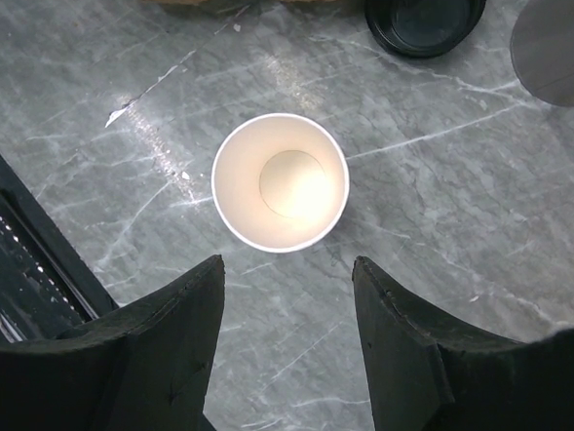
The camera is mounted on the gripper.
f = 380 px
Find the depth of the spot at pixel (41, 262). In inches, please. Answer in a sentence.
The range from the camera to the spot at pixel (41, 262) is 15.2 inches.
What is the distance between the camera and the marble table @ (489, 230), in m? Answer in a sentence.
The distance between the lens and the marble table @ (489, 230) is 0.340 metres.
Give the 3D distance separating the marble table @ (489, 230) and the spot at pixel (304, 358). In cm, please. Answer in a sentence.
The straight-line distance between the marble table @ (489, 230) and the spot at pixel (304, 358) is 20.9 centimetres.
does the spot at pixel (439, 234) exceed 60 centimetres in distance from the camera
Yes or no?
no
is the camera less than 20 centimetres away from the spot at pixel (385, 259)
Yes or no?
no
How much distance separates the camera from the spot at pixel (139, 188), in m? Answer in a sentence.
The estimated depth of the spot at pixel (139, 188) from the camera is 0.369 metres.
